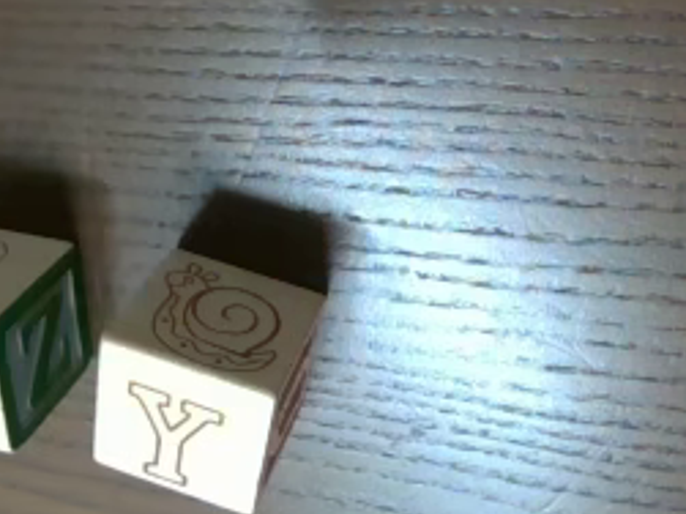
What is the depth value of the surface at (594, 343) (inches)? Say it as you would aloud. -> Six inches.
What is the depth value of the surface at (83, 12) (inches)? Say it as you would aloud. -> Six inches.
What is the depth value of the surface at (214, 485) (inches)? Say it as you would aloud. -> Six inches.
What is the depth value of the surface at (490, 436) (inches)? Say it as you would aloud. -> Seven inches.
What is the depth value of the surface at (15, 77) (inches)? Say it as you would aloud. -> Six inches.
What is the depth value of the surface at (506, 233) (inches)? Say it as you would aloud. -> Six inches.
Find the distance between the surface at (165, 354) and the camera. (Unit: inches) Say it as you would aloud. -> Six inches.
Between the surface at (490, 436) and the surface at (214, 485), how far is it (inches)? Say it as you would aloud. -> Two inches.
